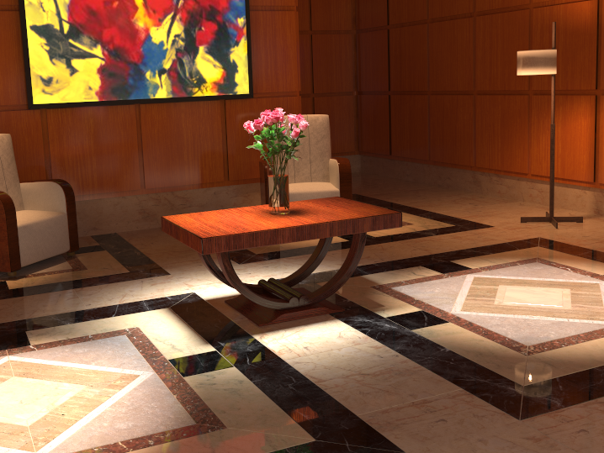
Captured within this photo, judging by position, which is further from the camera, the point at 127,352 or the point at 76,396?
the point at 127,352

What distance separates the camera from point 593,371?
3255 mm

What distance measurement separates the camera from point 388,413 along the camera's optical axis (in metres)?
2.91

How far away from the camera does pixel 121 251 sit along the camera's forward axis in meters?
5.82

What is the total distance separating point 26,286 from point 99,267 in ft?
1.90

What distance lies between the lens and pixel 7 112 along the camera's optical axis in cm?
597

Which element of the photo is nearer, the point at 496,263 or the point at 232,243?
the point at 232,243

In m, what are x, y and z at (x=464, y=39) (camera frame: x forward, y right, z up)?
(7.83, 1.71, 1.97)

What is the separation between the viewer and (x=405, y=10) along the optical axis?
8.69m

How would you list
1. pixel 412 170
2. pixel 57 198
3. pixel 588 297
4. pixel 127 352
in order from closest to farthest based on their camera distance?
pixel 127 352 < pixel 588 297 < pixel 57 198 < pixel 412 170

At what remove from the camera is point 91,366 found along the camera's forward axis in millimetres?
3465

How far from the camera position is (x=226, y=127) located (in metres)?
6.84

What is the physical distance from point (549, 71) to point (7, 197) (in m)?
4.19

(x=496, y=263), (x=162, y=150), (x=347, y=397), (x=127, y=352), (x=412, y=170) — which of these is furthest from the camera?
(x=412, y=170)

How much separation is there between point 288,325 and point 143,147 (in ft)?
10.3

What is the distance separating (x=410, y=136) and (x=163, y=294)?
5062 millimetres

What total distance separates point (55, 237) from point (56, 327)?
1585 mm

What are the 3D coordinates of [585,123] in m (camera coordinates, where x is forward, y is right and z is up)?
(6.56, 2.46, 0.90)

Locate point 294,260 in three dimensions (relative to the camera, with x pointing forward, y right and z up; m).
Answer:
(5.35, -0.06, -0.24)

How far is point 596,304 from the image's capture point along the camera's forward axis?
13.6 feet

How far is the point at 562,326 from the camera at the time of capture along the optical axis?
12.6ft

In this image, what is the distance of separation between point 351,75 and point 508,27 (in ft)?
9.55

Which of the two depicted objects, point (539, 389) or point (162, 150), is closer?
point (539, 389)
